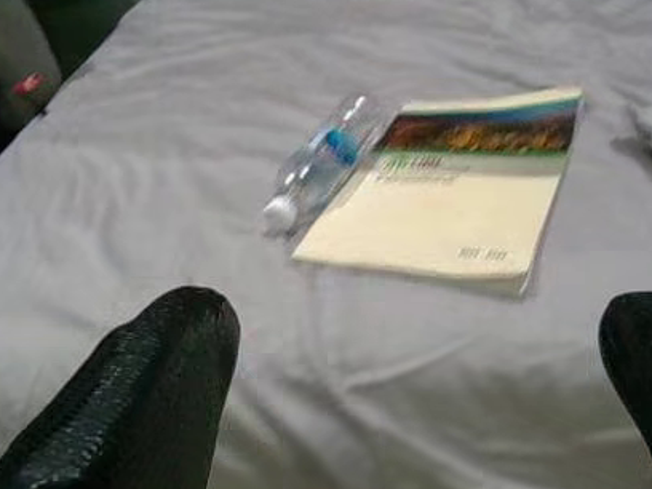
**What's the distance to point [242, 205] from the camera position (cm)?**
63.0

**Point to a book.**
[449, 187]

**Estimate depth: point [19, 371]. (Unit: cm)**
52.9

